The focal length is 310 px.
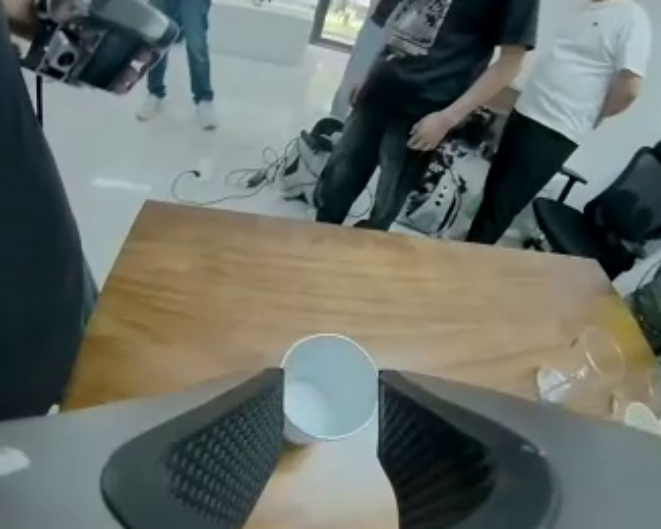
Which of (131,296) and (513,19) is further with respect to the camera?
(513,19)

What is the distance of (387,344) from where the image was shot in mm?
362

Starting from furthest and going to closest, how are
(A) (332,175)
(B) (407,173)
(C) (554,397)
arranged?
(A) (332,175) > (B) (407,173) > (C) (554,397)

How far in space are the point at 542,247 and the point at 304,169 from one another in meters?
1.675

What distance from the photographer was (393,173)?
0.992 m

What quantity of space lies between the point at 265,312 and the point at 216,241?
12.2cm

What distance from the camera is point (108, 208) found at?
1.225 m

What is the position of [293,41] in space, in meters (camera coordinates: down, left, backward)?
(-2.360, 0.396, -2.727)

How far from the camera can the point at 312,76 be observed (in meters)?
2.833

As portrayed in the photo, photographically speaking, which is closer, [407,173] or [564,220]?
[407,173]

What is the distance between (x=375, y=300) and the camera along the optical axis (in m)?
0.399

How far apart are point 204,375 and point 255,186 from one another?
4.630 feet

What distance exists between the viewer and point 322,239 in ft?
1.454

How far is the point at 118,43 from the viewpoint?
19.2 cm

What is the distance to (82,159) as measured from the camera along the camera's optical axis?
1.348 metres

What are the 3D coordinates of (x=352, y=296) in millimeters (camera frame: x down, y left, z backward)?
(41, -29, -395)

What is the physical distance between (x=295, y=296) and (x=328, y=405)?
138 mm

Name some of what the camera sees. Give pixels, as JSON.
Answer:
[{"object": "cup", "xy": [332, 387]}]
